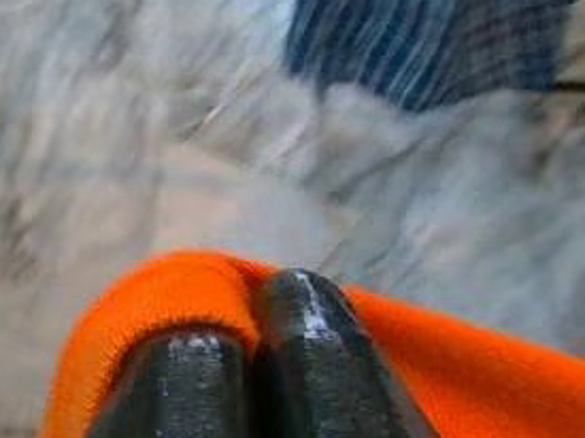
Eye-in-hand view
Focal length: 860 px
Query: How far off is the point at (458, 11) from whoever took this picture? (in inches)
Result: 23.9 inches.
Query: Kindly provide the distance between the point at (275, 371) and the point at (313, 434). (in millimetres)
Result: 11 millimetres.
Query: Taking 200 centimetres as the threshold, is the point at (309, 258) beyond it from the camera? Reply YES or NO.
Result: NO.
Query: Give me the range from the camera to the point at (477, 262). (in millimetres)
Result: 1045 millimetres.
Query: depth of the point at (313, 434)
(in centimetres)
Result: 6.5 centimetres.
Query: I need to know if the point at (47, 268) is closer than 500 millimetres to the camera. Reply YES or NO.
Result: NO.
